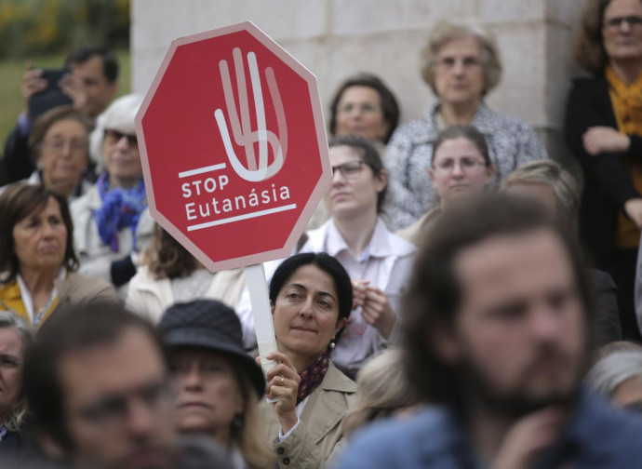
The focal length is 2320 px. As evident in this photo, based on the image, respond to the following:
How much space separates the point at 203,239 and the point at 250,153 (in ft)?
1.15

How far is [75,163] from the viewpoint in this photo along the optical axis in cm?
1490

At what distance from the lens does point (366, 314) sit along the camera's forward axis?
10.2 m

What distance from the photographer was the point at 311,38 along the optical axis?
15.6 m

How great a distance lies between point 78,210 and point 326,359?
4.80 meters

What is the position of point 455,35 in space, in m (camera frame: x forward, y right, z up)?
(13.08, 0.76, 1.12)

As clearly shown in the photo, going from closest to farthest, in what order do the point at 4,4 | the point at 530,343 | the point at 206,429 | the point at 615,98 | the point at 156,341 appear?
the point at 530,343, the point at 156,341, the point at 206,429, the point at 615,98, the point at 4,4

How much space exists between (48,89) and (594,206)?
17.1 ft

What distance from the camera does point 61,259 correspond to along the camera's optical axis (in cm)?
1199

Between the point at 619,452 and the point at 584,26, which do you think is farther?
the point at 584,26

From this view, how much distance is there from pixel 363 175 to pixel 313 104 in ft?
10.9

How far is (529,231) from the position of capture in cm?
385

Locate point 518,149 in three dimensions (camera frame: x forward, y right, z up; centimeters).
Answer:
(1262, 108, 46)

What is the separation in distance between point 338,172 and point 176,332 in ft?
16.9

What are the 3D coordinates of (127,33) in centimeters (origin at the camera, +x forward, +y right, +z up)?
(2811, -234, 243)

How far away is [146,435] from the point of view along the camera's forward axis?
4.09m

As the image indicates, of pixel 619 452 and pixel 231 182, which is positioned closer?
pixel 619 452

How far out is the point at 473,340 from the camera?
12.4 feet

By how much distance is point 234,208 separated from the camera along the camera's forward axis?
26.8 ft

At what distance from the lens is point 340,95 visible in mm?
13758

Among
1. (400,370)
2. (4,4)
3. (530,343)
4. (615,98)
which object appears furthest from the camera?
(4,4)

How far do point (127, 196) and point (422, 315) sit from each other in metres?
9.77

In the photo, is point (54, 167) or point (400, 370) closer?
point (400, 370)
